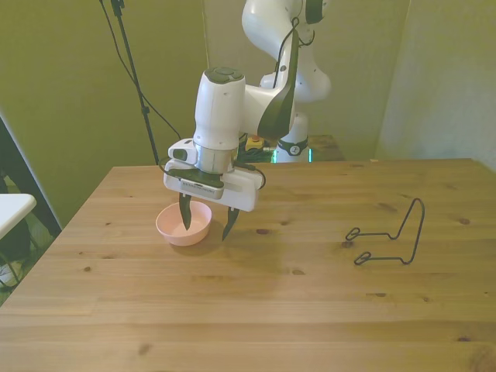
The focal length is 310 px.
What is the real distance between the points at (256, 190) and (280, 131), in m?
0.123
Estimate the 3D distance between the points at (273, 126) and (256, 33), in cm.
23.3
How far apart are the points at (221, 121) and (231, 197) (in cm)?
15.9
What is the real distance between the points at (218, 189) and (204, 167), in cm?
6.3
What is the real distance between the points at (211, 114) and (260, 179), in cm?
15.7
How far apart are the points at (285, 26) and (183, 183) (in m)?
0.390
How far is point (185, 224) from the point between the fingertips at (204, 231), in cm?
4.6
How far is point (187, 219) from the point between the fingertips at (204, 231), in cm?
4.7
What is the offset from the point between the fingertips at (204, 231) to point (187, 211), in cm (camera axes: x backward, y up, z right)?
2.4, 4.6, -3.4
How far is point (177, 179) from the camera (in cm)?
63.1
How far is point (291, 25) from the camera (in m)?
0.652
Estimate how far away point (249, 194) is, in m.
0.600
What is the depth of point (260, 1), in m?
0.649
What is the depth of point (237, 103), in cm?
52.7
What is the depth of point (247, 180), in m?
0.589
